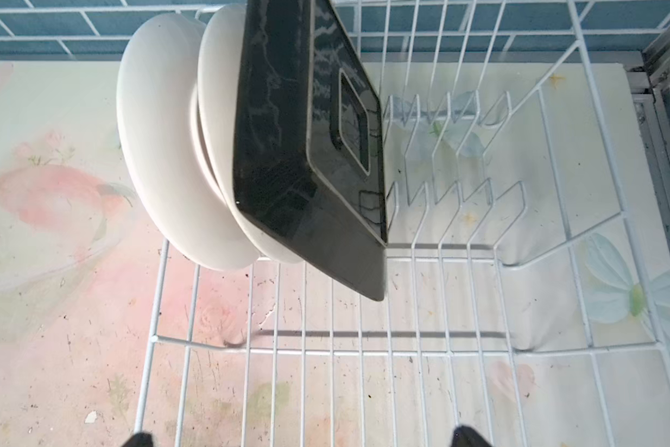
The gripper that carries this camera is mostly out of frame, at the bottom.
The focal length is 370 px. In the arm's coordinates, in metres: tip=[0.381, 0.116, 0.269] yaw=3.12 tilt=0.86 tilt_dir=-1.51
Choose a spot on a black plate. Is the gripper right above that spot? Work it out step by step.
Black plate: pixel (292, 124)
Going straight down, the gripper lands at: (321, 411)
Gap right in the image ≈ -0.008 m
Gap up in the image ≈ 0.138 m
Image right, in the arm's axes = (cos(yaw), sin(yaw)) = (cos(3.12), sin(3.12)) = (-1.000, 0.022)
Image up, in the arm's axes = (-sin(yaw), cos(yaw)) = (-0.022, -1.000)
Move = gap right · image right + gap up · image up = -0.008 · (-1.000, 0.022) + 0.138 · (-0.022, -1.000) = (0.005, -0.138) m
Target = tip + move = (0.381, 0.116) + (0.005, -0.138) = (0.386, -0.022) m
Distance to move = √(0.005² + (-0.138)²) = 0.138 m
Lined up (within 0.02 m)? 0.138 ≥ 0.02, so no
